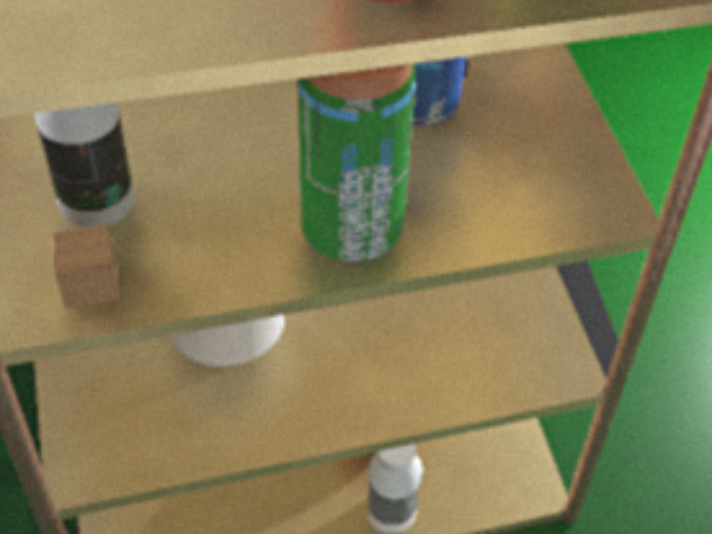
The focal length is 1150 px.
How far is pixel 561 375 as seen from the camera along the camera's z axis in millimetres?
895

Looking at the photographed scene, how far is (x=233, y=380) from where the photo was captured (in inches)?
34.94

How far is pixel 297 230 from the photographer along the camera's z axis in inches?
28.86

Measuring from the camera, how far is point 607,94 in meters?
1.402

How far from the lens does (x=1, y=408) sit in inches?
27.56

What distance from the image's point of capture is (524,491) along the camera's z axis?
3.421 ft
